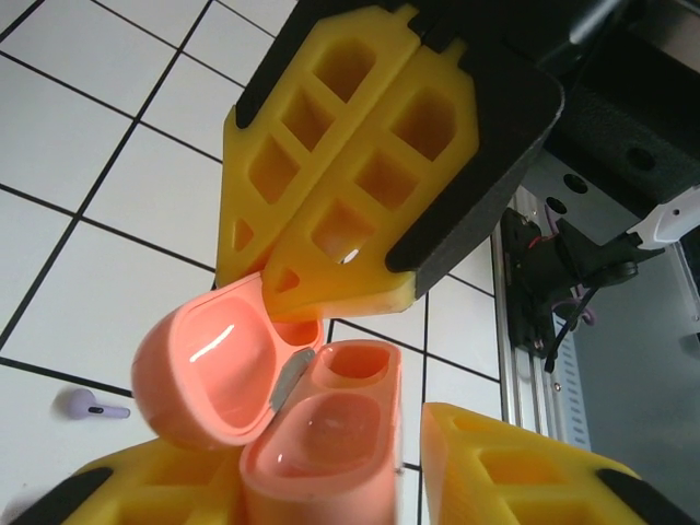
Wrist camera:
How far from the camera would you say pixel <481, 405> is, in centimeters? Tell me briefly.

Pixel <481, 405> appears at a camera distance of 41.3 cm.

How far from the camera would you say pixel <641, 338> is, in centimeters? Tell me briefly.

Pixel <641, 338> appears at a camera distance of 64.7 cm.

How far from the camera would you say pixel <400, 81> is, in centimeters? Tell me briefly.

Pixel <400, 81> appears at a camera distance of 7.6 cm.

